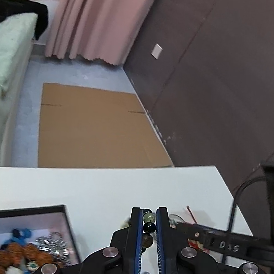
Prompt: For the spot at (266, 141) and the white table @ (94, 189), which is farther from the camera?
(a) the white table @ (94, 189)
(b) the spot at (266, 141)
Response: b

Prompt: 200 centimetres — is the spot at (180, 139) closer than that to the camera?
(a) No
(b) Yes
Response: b

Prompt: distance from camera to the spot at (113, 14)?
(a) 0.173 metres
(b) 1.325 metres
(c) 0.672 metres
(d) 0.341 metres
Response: b

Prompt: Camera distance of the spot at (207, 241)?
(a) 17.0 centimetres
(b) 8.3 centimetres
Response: a

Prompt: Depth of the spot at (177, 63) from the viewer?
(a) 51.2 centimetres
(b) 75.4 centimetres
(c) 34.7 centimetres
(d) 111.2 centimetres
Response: d

